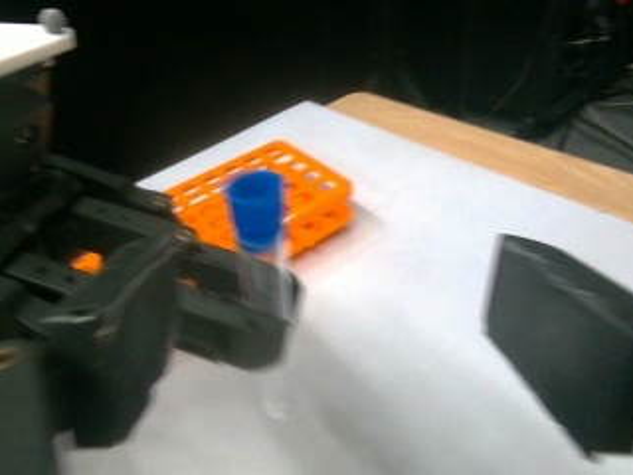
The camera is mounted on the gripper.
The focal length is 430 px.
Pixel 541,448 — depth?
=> approximately 23.4 centimetres
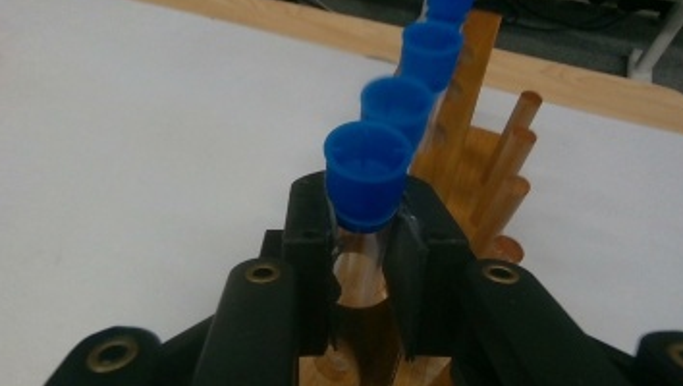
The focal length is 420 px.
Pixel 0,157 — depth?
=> approximately 24.6 centimetres
